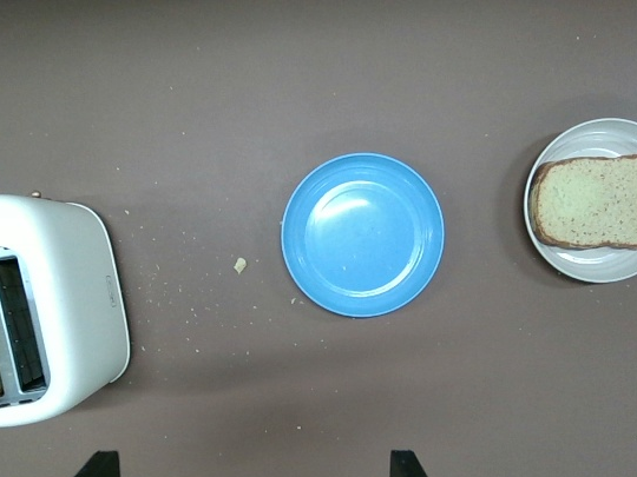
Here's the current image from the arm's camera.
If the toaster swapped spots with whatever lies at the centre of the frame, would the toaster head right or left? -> Right
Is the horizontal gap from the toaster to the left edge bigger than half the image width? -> No
